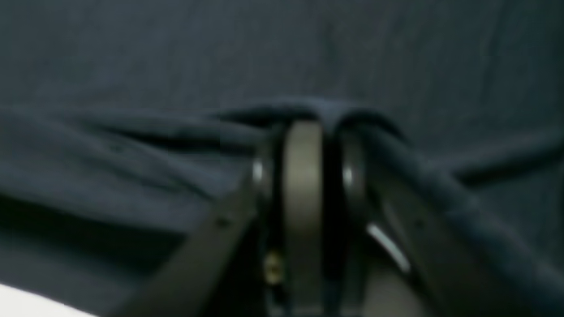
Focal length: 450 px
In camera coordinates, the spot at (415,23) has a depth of 20.4 centimetres.
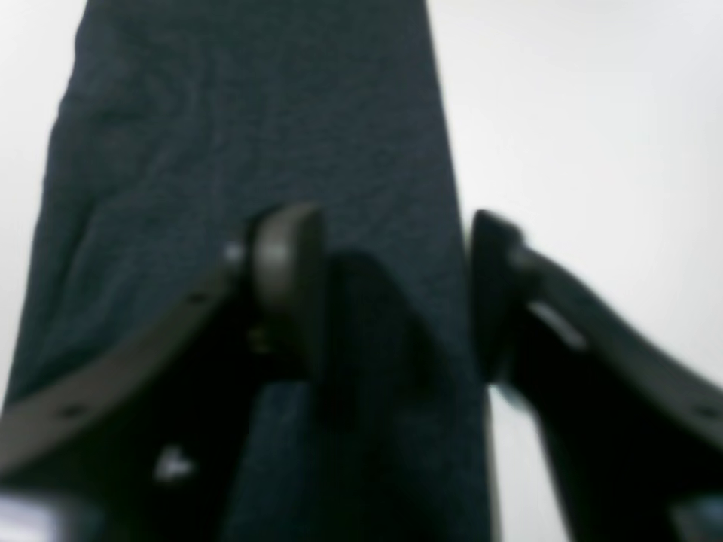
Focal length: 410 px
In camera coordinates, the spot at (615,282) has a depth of 11.1 centimetres.
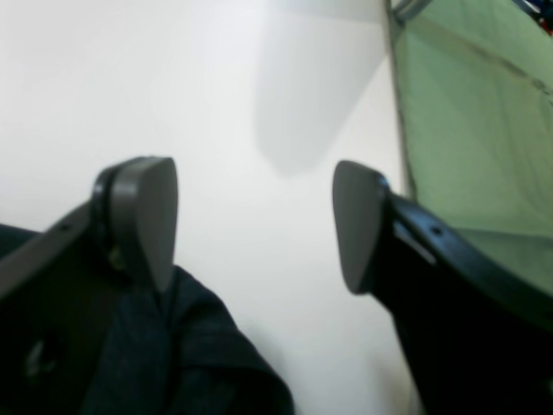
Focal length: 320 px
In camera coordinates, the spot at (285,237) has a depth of 22.1 centimetres.
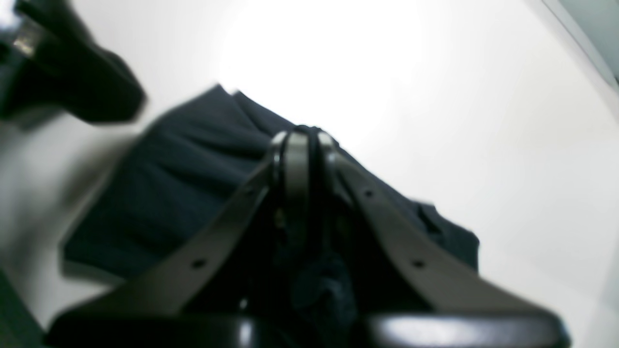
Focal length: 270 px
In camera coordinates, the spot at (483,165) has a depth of 29.7 centimetres.
